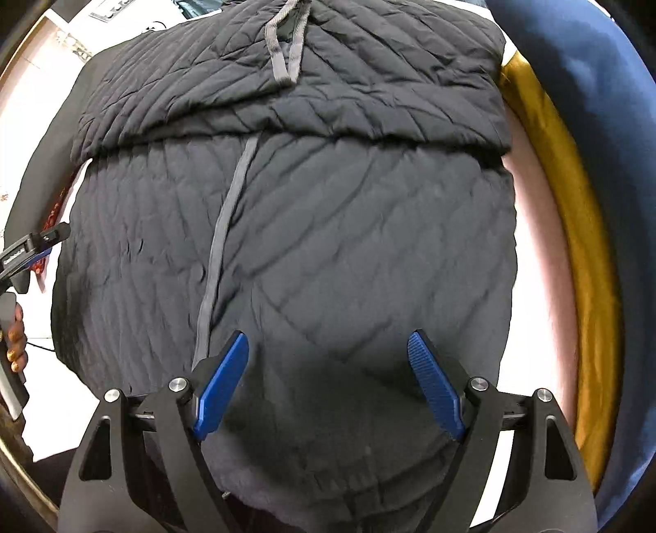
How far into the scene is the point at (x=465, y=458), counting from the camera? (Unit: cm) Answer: 4.0
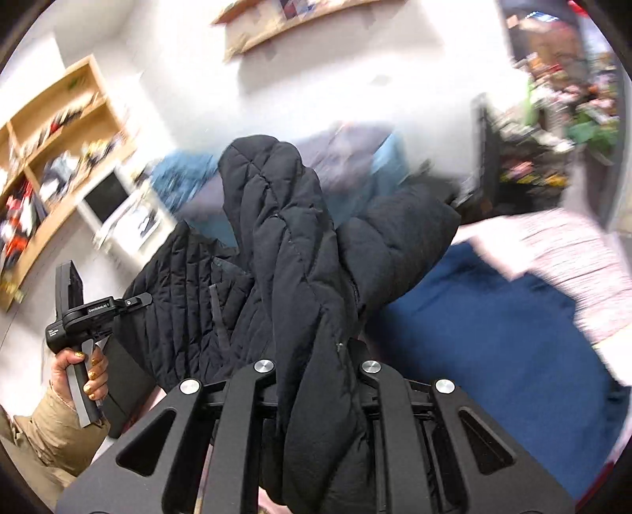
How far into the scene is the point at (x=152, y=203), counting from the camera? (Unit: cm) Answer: 115.9
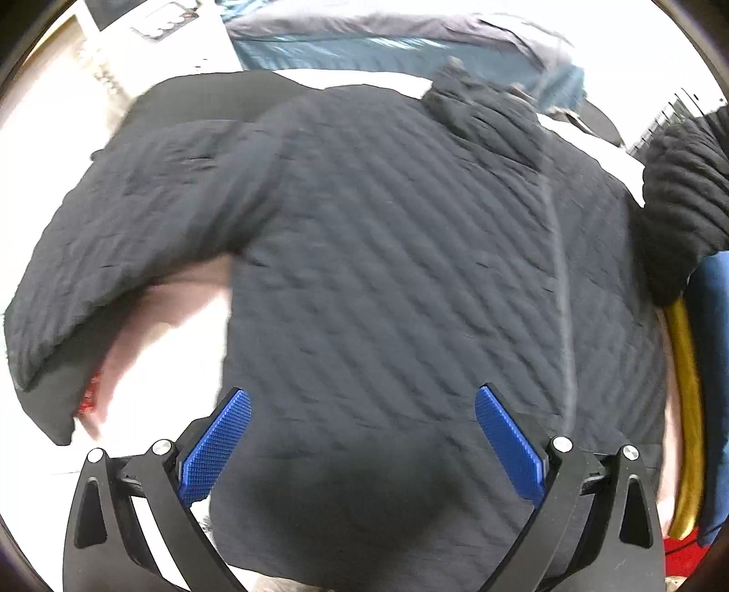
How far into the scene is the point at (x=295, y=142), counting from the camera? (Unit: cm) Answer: 23.5
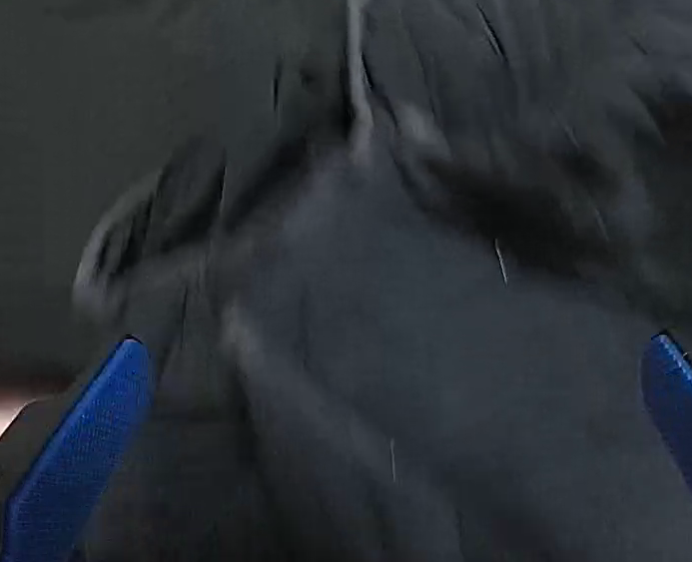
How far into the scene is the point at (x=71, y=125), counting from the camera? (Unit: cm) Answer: 30.8
